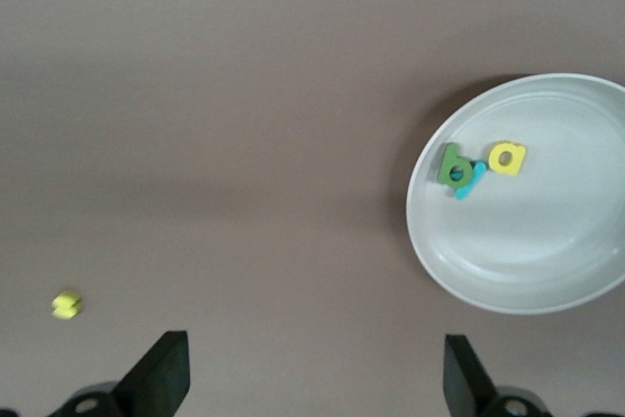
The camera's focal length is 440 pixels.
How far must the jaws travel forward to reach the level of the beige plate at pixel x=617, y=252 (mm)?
183 mm
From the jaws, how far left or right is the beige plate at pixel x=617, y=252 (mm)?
Right: 230 mm
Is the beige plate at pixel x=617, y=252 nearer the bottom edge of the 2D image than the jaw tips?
No
